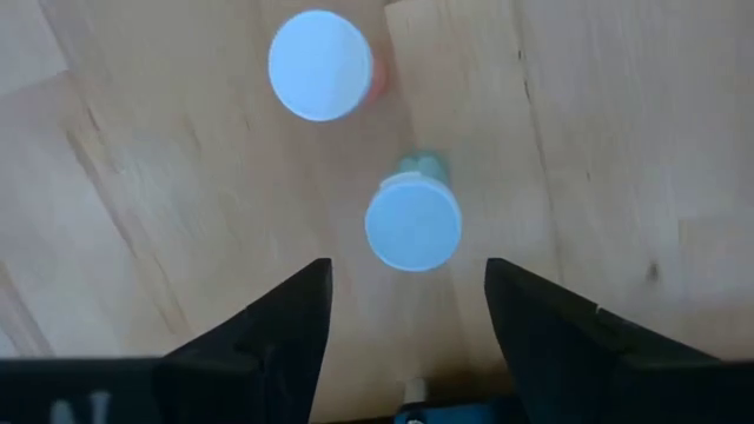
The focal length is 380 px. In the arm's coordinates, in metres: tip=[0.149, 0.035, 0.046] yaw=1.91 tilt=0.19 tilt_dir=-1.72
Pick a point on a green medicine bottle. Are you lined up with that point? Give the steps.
Green medicine bottle: at (411, 222)
Where the gripper would land: (413, 276)
Error right in the image ≈ -0.001 m
Error up in the image ≈ 0.017 m
Image right, in the arm's axes = (cos(yaw), sin(yaw)) = (cos(1.91), sin(1.91)) = (-0.333, 0.943)
Image up, in the arm's axes = (-sin(yaw), cos(yaw)) = (-0.943, -0.333)
Move = error right · image right + error up · image up = -0.001 · (-0.333, 0.943) + 0.017 · (-0.943, -0.333) = (-0.016, -0.007) m
New position = tip + move = (0.149, 0.035) + (-0.016, -0.007) = (0.133, 0.028) m
Distance to move = √((-0.016)² + (-0.007)²) = 0.017 m
Lined up (within 0.02 m)? 0.017 < 0.02, so yes
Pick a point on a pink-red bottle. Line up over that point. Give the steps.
Pink-red bottle: at (318, 65)
Where the gripper would land: (413, 276)
Error right in the image ≈ -0.024 m
Error up in the image ≈ 0.057 m
Image right, in the arm's axes = (cos(yaw), sin(yaw)) = (cos(1.91), sin(1.91)) = (-0.333, 0.943)
Image up, in the arm's axes = (-sin(yaw), cos(yaw)) = (-0.943, -0.333)
Move = error right · image right + error up · image up = -0.024 · (-0.333, 0.943) + 0.057 · (-0.943, -0.333) = (-0.046, -0.042) m
New position = tip + move = (0.149, 0.035) + (-0.046, -0.042) = (0.103, -0.007) m
Distance to move = √((-0.046)² + (-0.042)²) = 0.062 m
Lined up before the move (within 0.02 m)? 0.062 ≥ 0.02, so no
